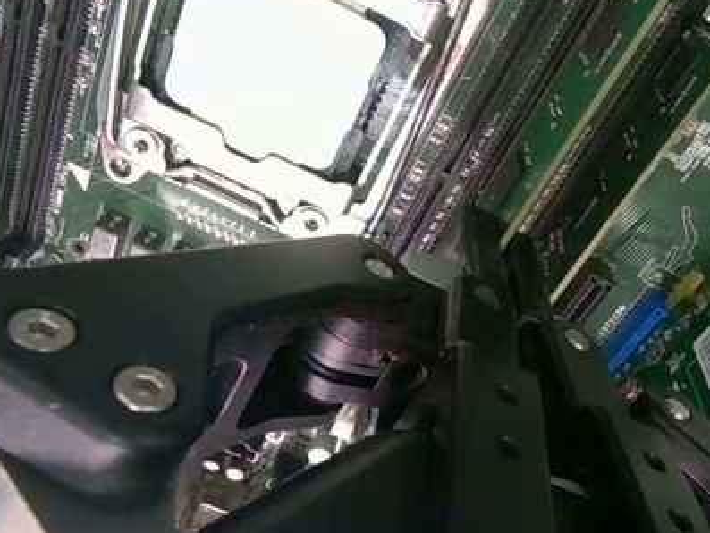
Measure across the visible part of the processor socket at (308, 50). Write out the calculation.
True size ≈ 7.2 cm
Endpoints: (137, 22), (453, 74)
Apparent size = sqrt((453 - 137)^2 + (74 - 22)^2) = 320 px
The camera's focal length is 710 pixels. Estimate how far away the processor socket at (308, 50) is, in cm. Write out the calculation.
Distance = focal length * true size / apparent size = 710 * 7.2 / 320 = 16.0 cm
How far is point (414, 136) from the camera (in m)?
0.172
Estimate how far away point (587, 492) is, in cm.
9.4
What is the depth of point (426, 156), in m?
0.176
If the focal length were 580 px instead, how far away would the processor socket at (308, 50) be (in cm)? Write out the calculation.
Distance = focal length * true size / apparent size = 580 * 7.2 / 320 = 13.1 cm
